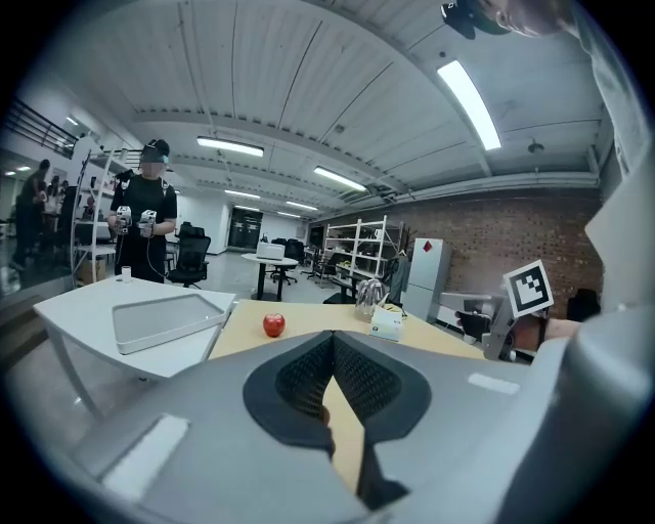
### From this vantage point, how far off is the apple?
1.6 ft.

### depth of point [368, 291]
2.5 ft.

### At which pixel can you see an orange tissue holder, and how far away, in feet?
I can't see the orange tissue holder here.

